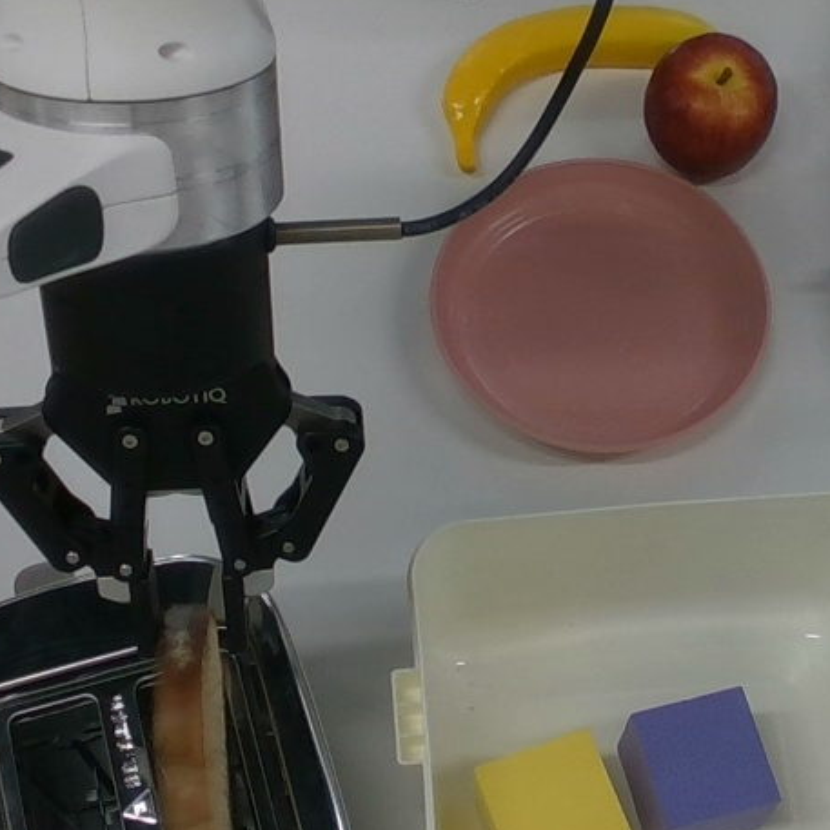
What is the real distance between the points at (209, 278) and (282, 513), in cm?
12.0
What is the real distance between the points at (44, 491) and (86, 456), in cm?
2.3
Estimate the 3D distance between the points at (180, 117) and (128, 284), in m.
0.06
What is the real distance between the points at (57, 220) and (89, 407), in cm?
10.6
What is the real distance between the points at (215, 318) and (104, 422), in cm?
6.7
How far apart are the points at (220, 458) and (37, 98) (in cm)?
14.2
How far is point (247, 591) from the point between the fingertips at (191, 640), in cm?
3.7
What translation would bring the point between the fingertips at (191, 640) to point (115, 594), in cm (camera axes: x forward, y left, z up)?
-2.4, 2.4, 1.9
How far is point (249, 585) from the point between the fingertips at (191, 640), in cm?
3.9
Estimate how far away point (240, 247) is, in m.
0.52
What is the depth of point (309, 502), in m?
0.58
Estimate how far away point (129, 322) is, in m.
0.51
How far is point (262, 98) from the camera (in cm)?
48.7
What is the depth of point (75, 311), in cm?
50.8
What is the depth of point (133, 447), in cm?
55.0
